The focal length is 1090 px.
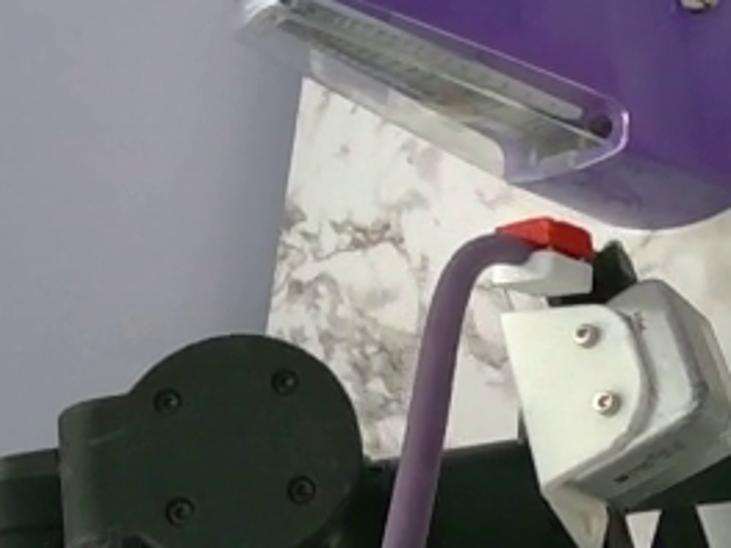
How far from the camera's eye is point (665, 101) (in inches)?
16.12

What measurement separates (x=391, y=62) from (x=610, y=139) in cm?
8.6

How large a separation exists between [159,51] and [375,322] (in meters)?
0.276

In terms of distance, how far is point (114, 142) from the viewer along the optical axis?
81.4cm

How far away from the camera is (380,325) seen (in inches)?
26.69

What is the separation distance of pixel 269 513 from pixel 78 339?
61.0 cm

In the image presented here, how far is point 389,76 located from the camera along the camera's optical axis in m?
0.399

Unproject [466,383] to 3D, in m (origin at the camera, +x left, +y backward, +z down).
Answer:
(-0.055, -0.586, 0.059)

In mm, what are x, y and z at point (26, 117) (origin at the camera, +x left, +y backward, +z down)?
(229, -785, -104)

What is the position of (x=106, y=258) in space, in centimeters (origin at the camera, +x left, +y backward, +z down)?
(18.6, -82.0, -0.9)

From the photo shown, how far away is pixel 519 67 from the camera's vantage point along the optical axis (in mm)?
391

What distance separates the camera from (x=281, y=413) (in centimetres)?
24.8

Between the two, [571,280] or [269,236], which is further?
[269,236]

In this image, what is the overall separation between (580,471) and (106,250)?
62.4cm

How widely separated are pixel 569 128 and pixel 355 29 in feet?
0.283

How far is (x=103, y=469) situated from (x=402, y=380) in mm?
415

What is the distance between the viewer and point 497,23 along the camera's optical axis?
38.7 cm

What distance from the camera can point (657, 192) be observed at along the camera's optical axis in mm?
431

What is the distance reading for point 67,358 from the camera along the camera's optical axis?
32.08 inches
